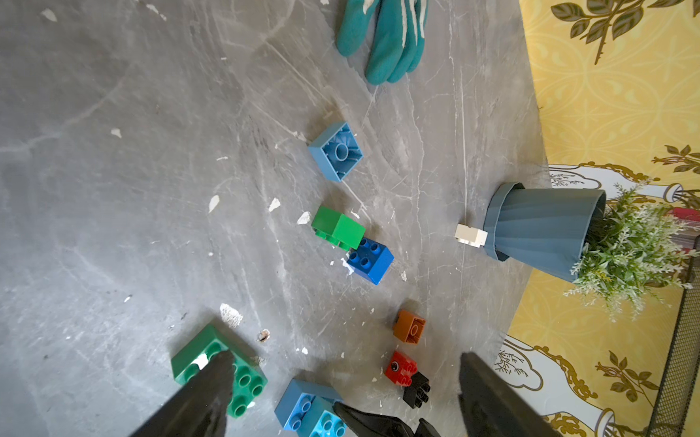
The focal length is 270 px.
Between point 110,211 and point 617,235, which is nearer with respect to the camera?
point 110,211

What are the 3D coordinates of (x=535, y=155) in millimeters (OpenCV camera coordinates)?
(380, -122, 556)

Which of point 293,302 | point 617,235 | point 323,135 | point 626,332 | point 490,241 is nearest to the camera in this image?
point 323,135

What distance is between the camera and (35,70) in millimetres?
115

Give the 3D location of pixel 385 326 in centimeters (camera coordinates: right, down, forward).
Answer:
(4.3, 12.5, 32.9)

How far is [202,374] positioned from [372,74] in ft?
0.744

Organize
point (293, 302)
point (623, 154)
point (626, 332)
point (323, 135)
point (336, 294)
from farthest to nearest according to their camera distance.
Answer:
point (626, 332)
point (623, 154)
point (336, 294)
point (293, 302)
point (323, 135)

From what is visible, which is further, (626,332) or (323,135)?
(626,332)

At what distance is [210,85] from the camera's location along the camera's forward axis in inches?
6.31

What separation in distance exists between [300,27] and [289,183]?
0.345ft

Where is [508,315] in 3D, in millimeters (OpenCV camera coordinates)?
(375, 215, 642)

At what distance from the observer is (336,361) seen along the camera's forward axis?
0.932 feet

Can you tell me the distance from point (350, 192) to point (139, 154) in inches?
6.26

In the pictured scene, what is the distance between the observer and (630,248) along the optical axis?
0.351m

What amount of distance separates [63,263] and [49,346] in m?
0.044

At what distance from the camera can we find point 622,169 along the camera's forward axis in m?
0.580

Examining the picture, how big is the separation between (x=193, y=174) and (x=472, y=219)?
0.394 metres

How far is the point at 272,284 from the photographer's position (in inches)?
8.50

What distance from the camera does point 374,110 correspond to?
0.250 m

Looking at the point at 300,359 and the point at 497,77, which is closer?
the point at 300,359

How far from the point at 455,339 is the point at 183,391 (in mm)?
491

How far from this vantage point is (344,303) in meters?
0.275

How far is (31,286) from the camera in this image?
5.00 inches
